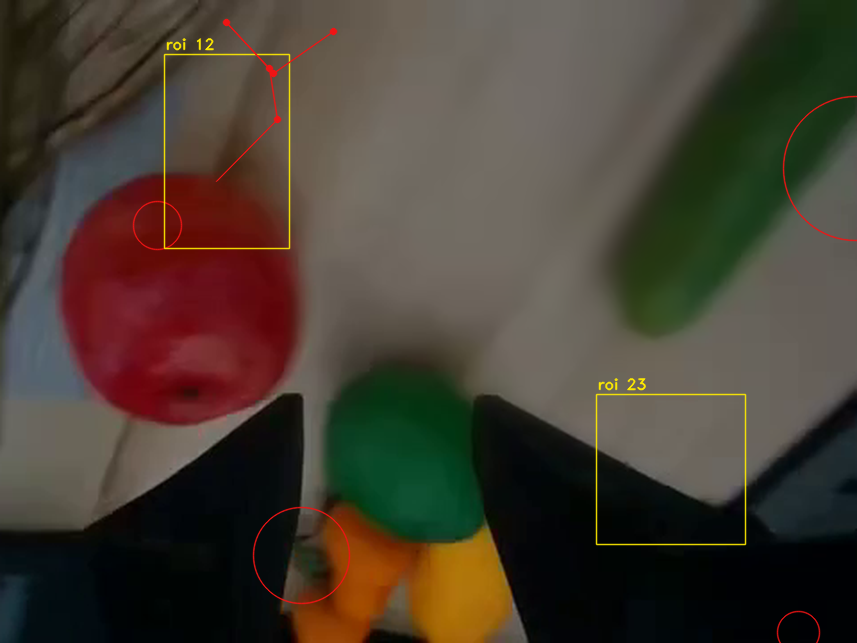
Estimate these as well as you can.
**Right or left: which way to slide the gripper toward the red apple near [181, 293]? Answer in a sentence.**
Horizontally, the red apple near [181, 293] is offset from the gripper to the left.

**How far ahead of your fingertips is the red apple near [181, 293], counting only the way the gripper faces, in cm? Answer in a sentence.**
Along where the gripper points, the separation between its tips and the red apple near [181, 293] is 6.0 cm.

